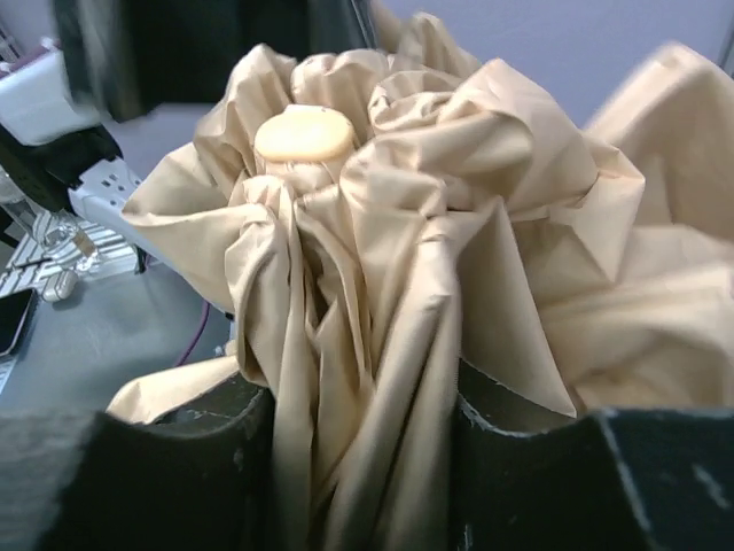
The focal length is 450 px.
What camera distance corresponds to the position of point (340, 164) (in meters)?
0.101

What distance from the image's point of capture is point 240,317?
94 mm

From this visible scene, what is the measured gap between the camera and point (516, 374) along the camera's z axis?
0.118 meters

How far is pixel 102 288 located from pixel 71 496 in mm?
832

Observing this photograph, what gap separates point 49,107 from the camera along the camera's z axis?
0.372m

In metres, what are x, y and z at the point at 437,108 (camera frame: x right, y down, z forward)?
(0.017, -0.041, 0.108)

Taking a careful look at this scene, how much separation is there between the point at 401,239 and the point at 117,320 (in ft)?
2.350

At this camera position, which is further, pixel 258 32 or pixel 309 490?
pixel 258 32

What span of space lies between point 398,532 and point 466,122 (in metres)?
0.086

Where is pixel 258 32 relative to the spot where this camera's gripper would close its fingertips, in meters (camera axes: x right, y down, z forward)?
(-0.043, -0.121, 0.039)

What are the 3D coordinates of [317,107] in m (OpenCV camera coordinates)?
(-0.012, -0.042, 0.110)

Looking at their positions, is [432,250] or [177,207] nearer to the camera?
[432,250]

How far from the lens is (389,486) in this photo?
8.6 cm

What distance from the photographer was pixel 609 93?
73.2 centimetres

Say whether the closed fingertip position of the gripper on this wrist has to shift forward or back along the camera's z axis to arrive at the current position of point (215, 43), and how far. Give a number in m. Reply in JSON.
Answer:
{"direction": "forward", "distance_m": 0.028}

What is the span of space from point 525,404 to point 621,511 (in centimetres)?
4.8

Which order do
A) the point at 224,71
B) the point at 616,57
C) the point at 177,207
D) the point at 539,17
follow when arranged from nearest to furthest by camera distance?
the point at 177,207 → the point at 224,71 → the point at 539,17 → the point at 616,57

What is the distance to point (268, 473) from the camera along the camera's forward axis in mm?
81

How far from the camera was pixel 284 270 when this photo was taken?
3.60 inches

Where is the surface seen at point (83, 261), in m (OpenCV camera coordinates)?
(-0.505, -0.029, 0.798)

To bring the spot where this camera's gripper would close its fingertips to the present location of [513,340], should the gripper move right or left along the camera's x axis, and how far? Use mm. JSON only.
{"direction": "right", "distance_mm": 41}

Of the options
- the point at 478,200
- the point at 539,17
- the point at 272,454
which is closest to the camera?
the point at 272,454

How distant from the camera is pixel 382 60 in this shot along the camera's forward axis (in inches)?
4.85

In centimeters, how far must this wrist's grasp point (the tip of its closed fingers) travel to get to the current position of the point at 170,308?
61.4

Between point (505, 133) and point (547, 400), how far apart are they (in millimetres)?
67

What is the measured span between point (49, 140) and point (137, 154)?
27.0cm

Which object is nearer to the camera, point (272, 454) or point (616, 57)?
point (272, 454)
